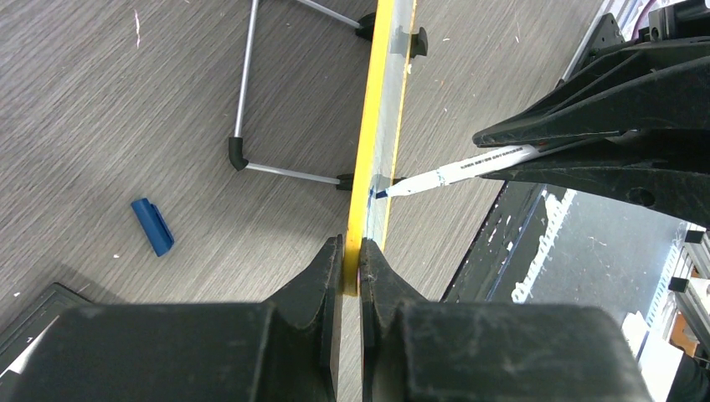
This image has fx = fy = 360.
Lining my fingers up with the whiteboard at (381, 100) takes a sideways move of 1.2 centimetres right.
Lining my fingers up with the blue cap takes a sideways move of 13.9 centimetres left.
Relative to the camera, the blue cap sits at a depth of 25.3 centimetres.
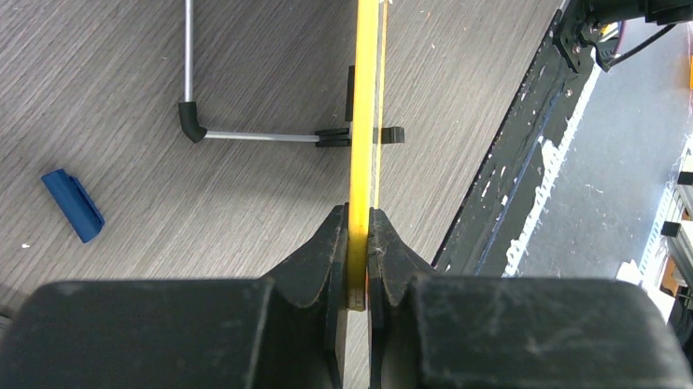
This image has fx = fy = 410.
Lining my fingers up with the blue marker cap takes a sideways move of 15.5 centimetres left.
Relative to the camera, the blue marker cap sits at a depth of 21.8 centimetres.
